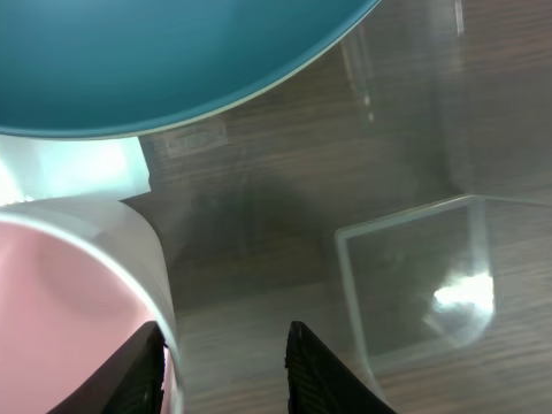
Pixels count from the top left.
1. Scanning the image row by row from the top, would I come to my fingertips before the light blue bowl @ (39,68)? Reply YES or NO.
NO
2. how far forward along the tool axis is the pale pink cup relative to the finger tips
4.9 cm
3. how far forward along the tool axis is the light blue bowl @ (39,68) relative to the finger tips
5.4 cm
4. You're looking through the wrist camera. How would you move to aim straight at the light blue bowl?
5.9 cm to the left and 6.0 cm up
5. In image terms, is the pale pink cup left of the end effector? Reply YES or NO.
YES
